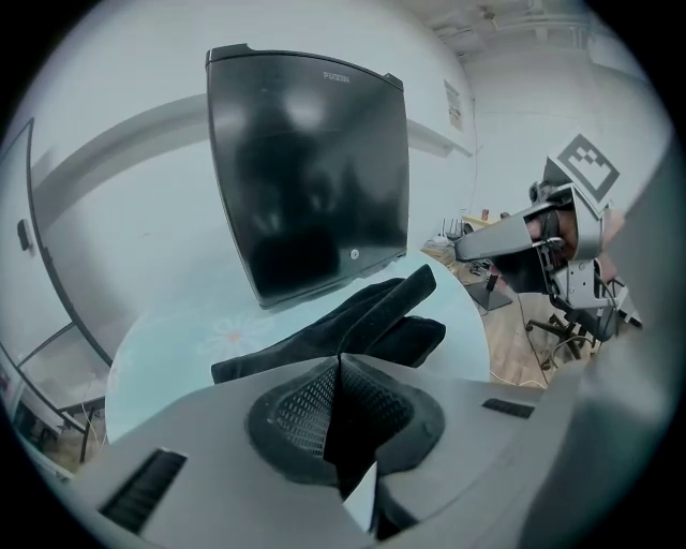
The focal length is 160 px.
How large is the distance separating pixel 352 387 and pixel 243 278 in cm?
48.7

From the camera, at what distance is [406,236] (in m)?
0.43

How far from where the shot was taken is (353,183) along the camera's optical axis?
0.902 ft

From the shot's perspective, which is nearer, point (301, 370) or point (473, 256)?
point (301, 370)

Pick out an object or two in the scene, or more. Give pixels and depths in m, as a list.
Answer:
- black flat-screen monitor [310, 182]: 0.235 m

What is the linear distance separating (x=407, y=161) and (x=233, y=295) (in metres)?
0.56

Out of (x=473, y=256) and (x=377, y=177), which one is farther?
(x=377, y=177)

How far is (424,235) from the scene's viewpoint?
165.7cm

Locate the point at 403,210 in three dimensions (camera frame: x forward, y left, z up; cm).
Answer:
(37.9, -15.4, 16.6)

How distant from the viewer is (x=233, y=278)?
1.534ft

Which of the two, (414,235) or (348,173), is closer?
(348,173)

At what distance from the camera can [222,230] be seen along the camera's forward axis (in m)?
0.67

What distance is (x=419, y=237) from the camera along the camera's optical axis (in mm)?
1618

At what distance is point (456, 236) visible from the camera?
1.68 metres

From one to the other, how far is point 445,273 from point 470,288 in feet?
5.09

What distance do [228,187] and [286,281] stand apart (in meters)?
0.18

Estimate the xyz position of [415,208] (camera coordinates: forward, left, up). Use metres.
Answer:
(1.424, -0.705, 0.654)

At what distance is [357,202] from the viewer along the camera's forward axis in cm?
29.5
